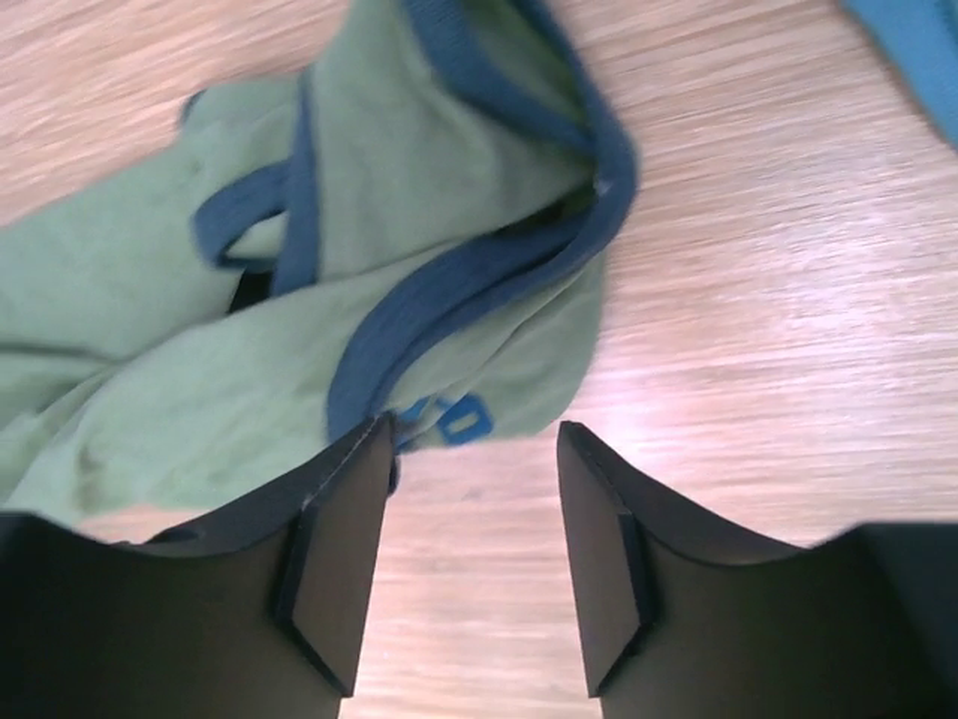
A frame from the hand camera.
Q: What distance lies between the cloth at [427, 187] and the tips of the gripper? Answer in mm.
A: About 85 mm.
